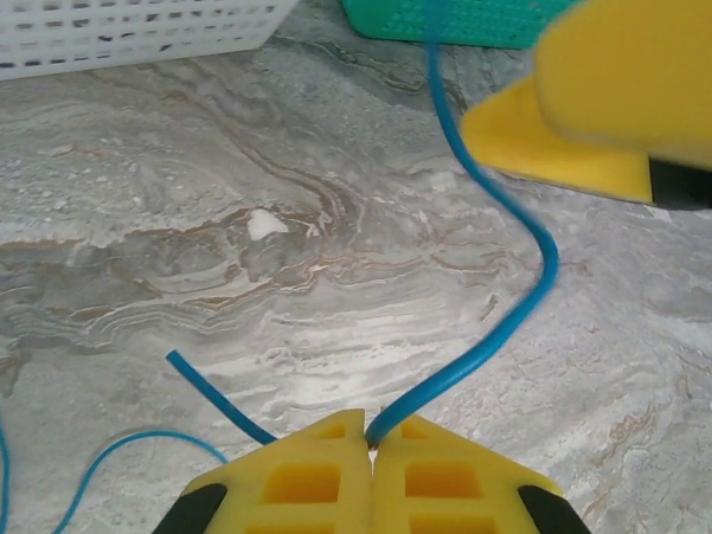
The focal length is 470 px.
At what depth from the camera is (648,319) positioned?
1.152ft

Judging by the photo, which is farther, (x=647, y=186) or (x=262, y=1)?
(x=262, y=1)

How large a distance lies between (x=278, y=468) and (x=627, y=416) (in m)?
0.312

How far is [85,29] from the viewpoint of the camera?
0.206 metres

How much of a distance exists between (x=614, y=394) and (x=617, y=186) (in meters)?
0.218

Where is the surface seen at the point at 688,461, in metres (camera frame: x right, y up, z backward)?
(0.229, -0.133, -0.312)

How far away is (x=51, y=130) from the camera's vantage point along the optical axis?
0.228 metres

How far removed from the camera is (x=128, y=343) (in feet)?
0.678

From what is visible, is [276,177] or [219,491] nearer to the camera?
[219,491]

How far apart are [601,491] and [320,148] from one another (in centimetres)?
26.9

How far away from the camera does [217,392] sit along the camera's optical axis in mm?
209

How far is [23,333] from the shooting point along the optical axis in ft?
0.634

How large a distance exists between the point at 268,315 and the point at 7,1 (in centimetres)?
16.2

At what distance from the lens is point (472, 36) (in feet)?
1.225

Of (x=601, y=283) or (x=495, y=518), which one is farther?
(x=601, y=283)

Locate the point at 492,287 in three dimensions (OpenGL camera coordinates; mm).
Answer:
(89, -13, -302)

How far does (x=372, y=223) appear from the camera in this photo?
0.930ft
